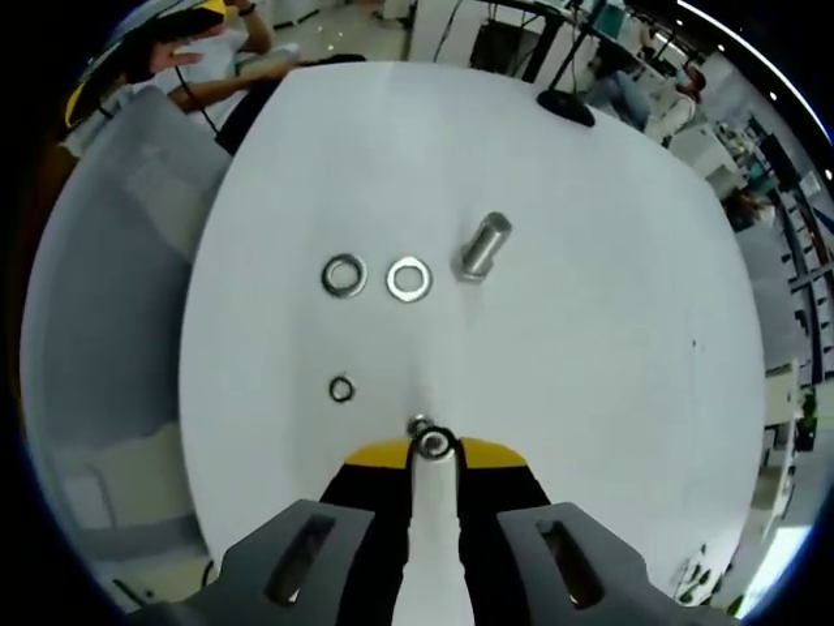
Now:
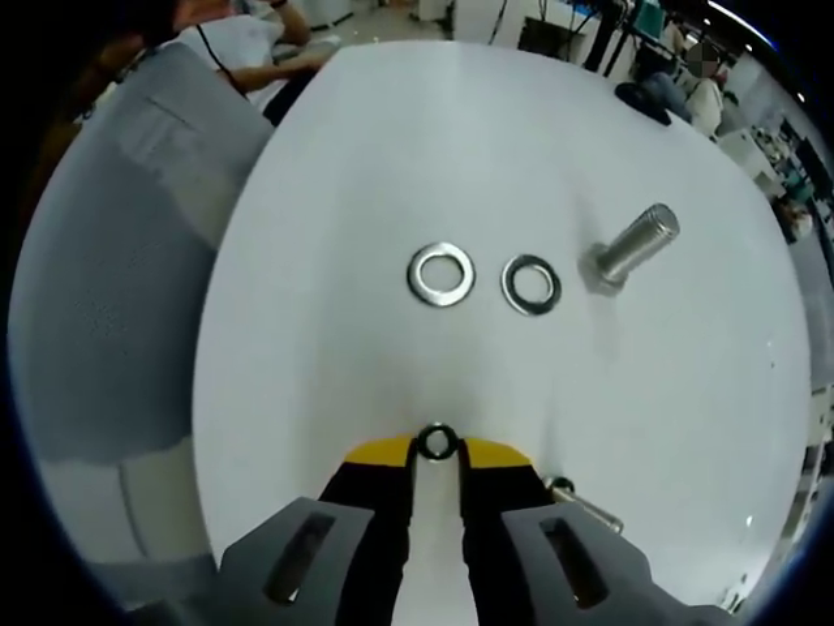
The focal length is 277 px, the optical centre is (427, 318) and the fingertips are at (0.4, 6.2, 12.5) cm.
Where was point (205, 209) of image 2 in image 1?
[179, 227]
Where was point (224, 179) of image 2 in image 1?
[194, 200]
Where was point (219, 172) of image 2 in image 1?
[190, 195]
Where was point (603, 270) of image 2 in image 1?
[468, 263]
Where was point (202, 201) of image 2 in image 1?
[176, 221]
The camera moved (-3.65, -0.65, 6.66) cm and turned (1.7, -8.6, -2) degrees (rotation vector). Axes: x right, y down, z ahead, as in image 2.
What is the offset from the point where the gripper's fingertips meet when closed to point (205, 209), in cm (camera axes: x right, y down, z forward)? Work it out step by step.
In image 1: (179, 227)
Lens distortion: too large to triangulate
Depth ≈ 15.4 cm
Right of the camera ≈ -17.7 cm
Down from the camera ≈ -8.7 cm
Offset = (right, down, depth) - fingertips = (-17.7, -8.7, 15.4) - (0.4, 6.2, 12.5) = (-18.1, -14.9, 2.9) cm
Would the fingertips close on that exact spot? no
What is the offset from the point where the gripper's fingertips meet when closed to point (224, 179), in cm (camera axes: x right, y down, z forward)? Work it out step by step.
In image 1: (194, 200)
Lens distortion: too large to triangulate
Depth ≈ 16.5 cm
Right of the camera ≈ -17.1 cm
Down from the camera ≈ -11.8 cm
Offset = (right, down, depth) - fingertips = (-17.1, -11.8, 16.5) - (0.4, 6.2, 12.5) = (-17.5, -18.0, 4.0) cm
Would the fingertips close on that exact spot? no
